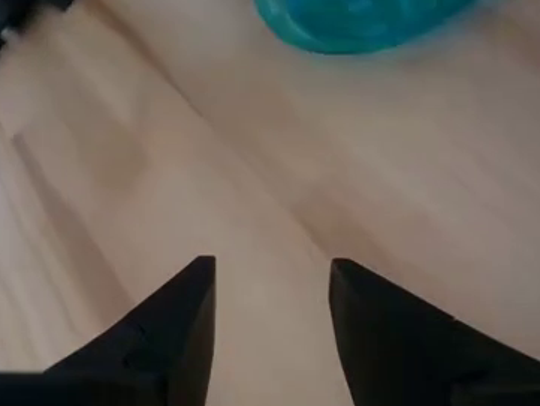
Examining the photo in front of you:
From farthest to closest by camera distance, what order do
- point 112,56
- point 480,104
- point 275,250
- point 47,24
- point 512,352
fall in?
point 47,24 > point 112,56 > point 275,250 > point 480,104 > point 512,352

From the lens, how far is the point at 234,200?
28.5cm

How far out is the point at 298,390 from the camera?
23.5 centimetres

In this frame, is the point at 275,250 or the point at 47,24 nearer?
the point at 275,250

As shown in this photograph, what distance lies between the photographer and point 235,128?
0.982 feet

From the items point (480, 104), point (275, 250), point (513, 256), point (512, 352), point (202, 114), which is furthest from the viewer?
point (202, 114)

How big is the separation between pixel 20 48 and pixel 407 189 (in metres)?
0.415

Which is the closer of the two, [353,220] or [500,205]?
[500,205]

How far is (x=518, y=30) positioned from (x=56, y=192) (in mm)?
324

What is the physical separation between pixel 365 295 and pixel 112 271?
260 millimetres

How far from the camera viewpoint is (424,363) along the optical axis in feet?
0.221

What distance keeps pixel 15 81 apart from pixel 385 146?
1.231 feet

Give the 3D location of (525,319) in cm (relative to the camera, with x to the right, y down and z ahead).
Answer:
(10.2, 4.7, 20.1)

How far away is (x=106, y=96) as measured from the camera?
37.2 centimetres

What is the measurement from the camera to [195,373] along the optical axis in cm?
7.6

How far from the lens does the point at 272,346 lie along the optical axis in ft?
0.812

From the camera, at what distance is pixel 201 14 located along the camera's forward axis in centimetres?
34.5

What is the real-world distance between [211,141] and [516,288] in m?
0.187

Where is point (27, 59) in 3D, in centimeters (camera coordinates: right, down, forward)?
(-23.5, -13.9, 45.1)

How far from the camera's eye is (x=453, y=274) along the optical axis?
21.8cm

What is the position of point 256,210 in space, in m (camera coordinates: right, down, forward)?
(-0.008, 0.004, 0.275)

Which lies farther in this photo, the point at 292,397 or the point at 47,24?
the point at 47,24

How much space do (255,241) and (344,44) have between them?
12.1cm
